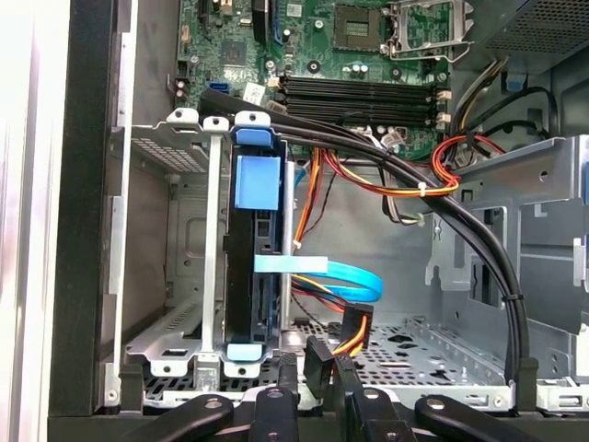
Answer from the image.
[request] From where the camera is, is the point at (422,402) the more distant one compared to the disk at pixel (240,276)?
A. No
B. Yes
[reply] A
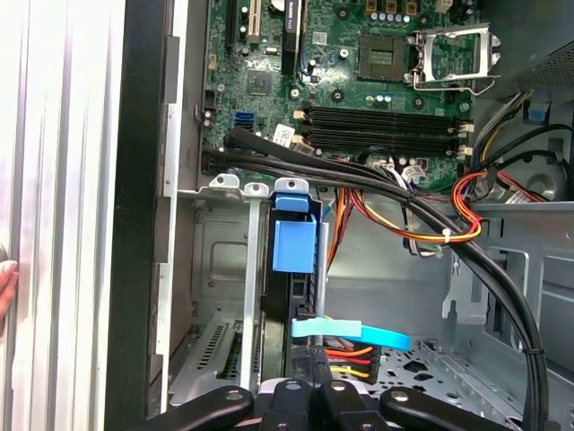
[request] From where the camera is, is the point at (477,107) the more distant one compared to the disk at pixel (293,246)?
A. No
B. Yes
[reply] B
